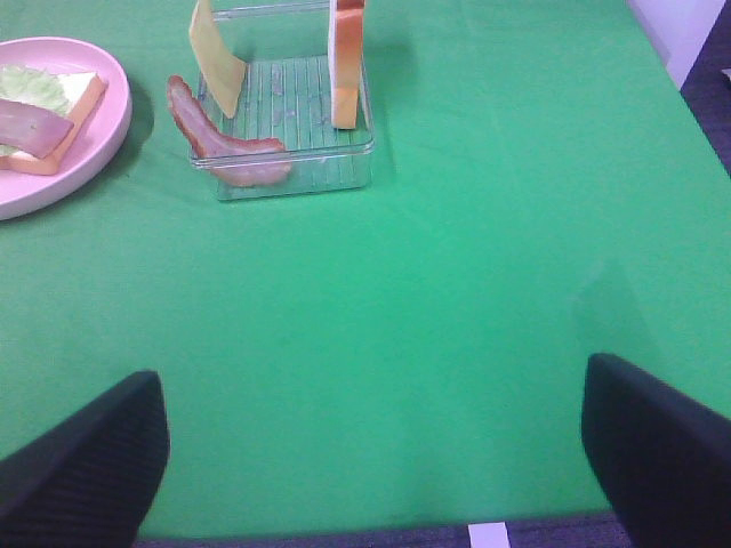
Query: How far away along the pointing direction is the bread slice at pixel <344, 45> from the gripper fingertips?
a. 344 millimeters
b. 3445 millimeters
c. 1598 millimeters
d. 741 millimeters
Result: a. 344 millimeters
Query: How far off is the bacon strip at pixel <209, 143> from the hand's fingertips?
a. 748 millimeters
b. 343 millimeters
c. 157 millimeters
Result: b. 343 millimeters
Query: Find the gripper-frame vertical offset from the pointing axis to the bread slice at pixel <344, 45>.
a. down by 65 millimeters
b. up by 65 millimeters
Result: b. up by 65 millimeters
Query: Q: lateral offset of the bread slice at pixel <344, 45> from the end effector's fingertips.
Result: Left by 8 millimeters
